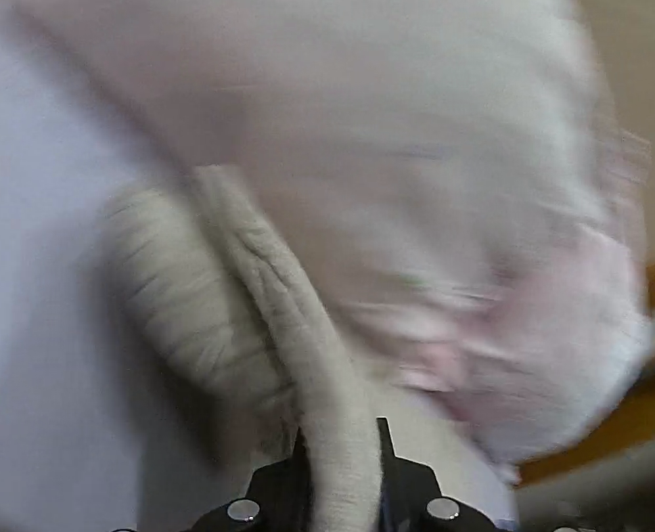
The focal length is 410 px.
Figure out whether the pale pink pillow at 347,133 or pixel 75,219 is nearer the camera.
pixel 75,219
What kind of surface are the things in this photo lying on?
A pale, lavender-white cloth
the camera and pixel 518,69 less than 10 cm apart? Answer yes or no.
no
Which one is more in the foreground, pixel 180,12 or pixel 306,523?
pixel 306,523
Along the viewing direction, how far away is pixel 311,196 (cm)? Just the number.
23.8
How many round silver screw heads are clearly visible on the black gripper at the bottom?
There are two clearly visible silver screw heads.
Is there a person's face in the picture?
No, there is no face in the picture.
